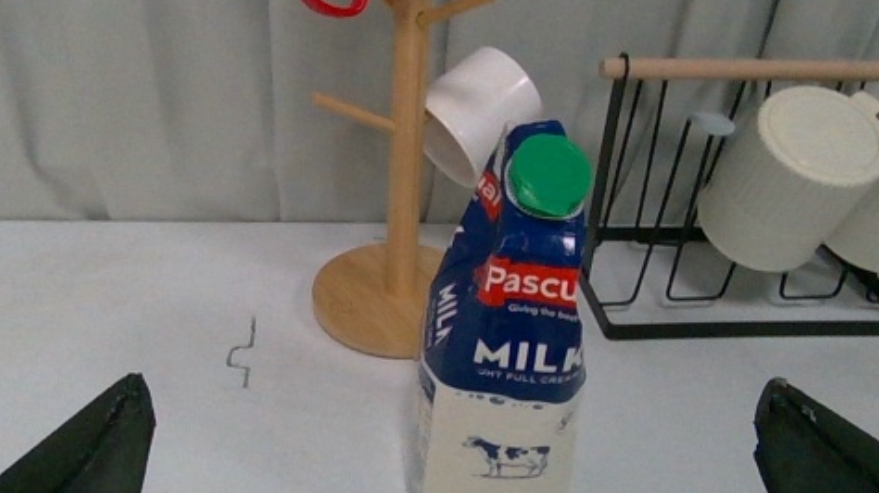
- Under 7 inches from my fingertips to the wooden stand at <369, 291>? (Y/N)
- N
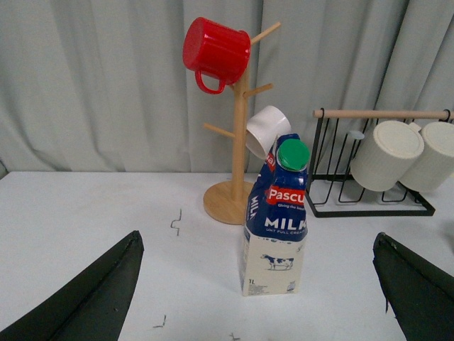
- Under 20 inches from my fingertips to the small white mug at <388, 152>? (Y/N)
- Y
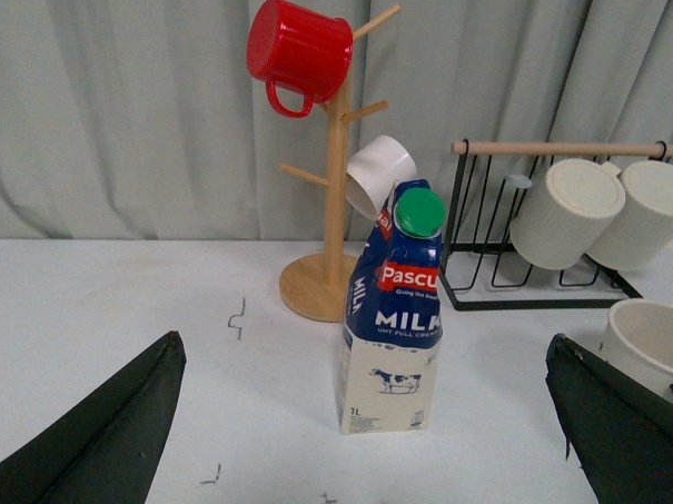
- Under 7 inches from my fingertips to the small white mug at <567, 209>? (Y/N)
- N
